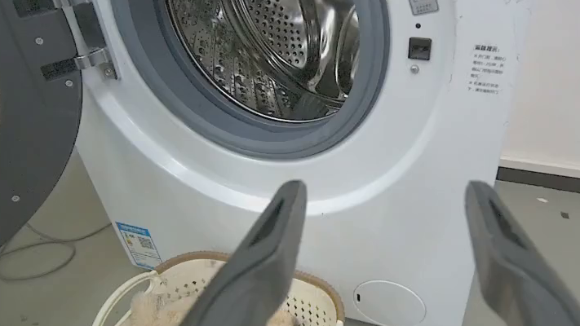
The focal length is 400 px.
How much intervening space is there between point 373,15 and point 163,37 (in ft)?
1.035

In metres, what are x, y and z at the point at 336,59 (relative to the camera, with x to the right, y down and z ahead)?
(0.097, -0.220, 0.848)

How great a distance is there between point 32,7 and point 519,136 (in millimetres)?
887

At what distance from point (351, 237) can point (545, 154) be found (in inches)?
23.94

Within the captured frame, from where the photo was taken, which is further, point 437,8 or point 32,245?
point 32,245

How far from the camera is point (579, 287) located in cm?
65.4

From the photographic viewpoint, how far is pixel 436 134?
0.409 meters

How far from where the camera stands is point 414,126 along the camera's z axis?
43.6cm

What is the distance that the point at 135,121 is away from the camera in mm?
622

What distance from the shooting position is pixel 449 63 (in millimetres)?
376

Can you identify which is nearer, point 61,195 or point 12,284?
point 12,284

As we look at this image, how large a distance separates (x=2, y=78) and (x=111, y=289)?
472 mm

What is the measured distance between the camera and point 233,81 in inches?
31.87

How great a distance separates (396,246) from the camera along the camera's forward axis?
51.9 cm

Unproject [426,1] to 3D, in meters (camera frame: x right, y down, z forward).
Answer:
(0.127, -0.154, 0.362)

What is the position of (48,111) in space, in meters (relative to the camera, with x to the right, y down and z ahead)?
(-0.283, -0.061, 0.539)

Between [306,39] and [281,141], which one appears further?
[306,39]

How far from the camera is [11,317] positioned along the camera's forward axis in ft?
2.656

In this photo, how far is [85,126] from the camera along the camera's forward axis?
0.646 meters

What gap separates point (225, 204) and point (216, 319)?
1.788ft

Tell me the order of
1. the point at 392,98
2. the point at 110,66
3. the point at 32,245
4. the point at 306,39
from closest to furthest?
1. the point at 392,98
2. the point at 110,66
3. the point at 306,39
4. the point at 32,245

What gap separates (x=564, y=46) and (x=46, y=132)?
879mm

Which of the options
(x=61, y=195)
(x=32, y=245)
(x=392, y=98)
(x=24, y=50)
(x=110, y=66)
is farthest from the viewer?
(x=61, y=195)
